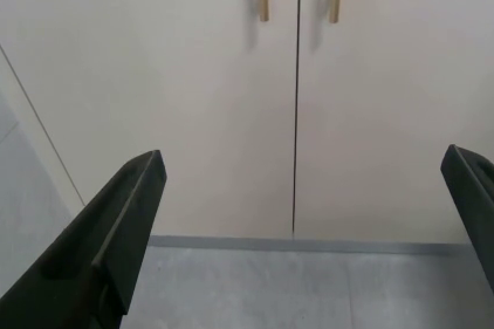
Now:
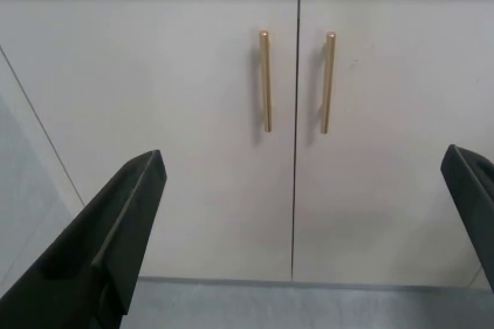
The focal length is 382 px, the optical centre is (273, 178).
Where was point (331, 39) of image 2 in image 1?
out of view
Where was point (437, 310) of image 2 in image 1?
[456, 275]
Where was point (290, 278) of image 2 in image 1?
[291, 235]
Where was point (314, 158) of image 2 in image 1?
[320, 69]
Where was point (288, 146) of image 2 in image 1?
[289, 52]
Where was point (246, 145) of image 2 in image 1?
[238, 51]
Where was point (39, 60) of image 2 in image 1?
out of view
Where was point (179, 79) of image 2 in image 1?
out of view
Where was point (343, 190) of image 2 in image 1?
[354, 114]
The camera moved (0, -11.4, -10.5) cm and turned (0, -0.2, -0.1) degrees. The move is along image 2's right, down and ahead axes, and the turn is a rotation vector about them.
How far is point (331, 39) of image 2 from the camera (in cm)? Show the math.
Match in image 1: out of view, so can't triangulate
Depth ≈ 44.1 cm
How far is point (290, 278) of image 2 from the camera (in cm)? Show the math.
Match in image 1: (291, 235)
Lens distortion: small
Without the rotation = (291, 235) rotated by (0, 0.2, 0.1) degrees = (292, 235)
Shift in y = 235 - 278 = -43 px
Pixels from centre = 235 - 178 = 57 px
Depth = (focal length × move down - pixels from centre × move ahead) / shift = (382 × (-11.4) - 57 × (-10.5)) / (-43) = (-4354.8 - (-598.5)) / (-43) = -3756.3 / (-43) = 87.4 cm
